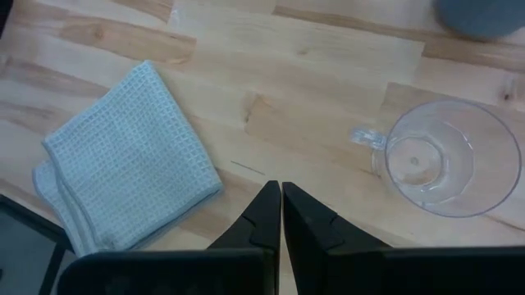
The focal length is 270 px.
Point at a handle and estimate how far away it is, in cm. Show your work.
Pixel: (369, 138)
Edges: (352, 132), (385, 143)
Span in pixels = sqrt((385 - 352)^2 + (143 - 132)^2) = 35 px
Real span: about 3.1 cm
Depth = focal length * real span / span in pixels = 270 * 3.1 / 35 = 23.9 cm
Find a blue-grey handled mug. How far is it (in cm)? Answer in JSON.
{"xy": [481, 19], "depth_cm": 23.4}
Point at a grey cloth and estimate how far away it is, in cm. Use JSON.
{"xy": [126, 176], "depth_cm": 30.0}
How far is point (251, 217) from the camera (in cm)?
7.2
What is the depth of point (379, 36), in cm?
25.7
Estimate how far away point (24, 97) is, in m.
0.376
